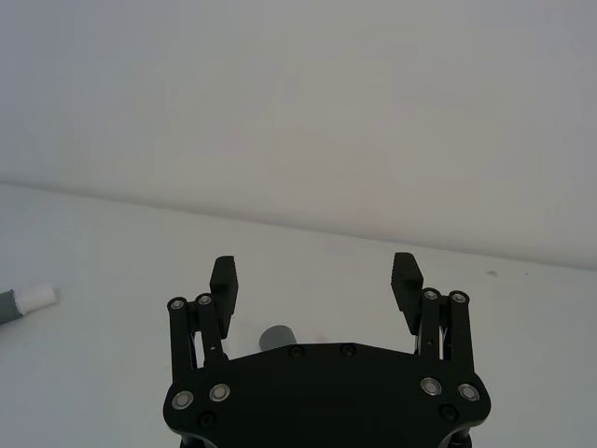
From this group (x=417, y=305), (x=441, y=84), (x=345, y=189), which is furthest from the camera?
(x=345, y=189)

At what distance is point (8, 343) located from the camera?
0.300 metres

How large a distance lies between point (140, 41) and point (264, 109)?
0.156 m

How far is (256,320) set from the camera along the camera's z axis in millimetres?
330

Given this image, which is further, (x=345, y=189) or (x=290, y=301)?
(x=345, y=189)

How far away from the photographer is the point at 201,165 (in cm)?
46.6

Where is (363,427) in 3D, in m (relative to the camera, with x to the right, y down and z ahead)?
(0.016, 0.052, 0.093)

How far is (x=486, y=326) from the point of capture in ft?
1.091

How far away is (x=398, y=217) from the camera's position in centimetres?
43.8

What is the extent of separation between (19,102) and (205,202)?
278mm

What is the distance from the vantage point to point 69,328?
0.315 meters

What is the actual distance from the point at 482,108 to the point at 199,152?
1.057ft

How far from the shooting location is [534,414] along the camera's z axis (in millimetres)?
264

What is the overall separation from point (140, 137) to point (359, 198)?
0.288 metres

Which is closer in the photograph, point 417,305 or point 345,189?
point 417,305

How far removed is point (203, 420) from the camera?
9.7cm

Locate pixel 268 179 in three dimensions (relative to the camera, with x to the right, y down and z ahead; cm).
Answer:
(-4.0, -5.4, 45.3)

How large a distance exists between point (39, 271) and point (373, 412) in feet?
1.311

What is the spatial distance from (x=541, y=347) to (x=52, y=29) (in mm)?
606

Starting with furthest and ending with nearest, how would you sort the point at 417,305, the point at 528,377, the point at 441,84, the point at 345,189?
the point at 345,189
the point at 441,84
the point at 528,377
the point at 417,305

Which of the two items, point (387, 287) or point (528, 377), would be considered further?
point (387, 287)

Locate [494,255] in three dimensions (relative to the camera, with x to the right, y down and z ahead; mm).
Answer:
(232, 37, 434)

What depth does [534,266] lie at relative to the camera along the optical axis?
0.409 meters
